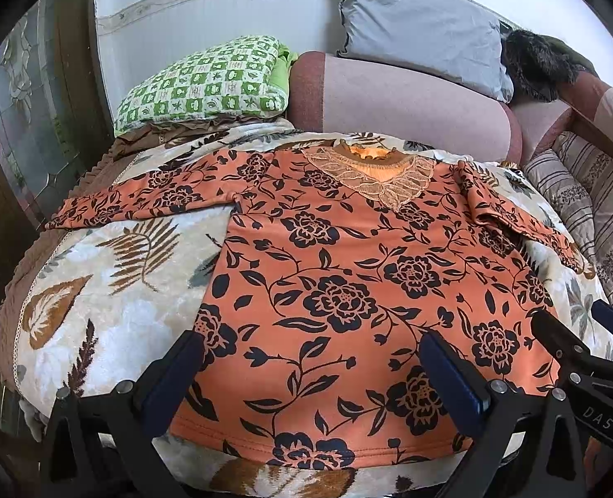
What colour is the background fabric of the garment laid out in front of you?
It is a rusty orange.
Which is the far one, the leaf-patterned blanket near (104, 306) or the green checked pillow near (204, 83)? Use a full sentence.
Between the leaf-patterned blanket near (104, 306) and the green checked pillow near (204, 83), the one lying at greater depth is the green checked pillow.
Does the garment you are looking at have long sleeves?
Yes, it does.
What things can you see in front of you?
I can see a patterned garment spread out on a leafy cover, several pillows and cushions, and my black gripper arms.
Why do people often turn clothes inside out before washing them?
It helps protect the outer side from fading and rubbing.
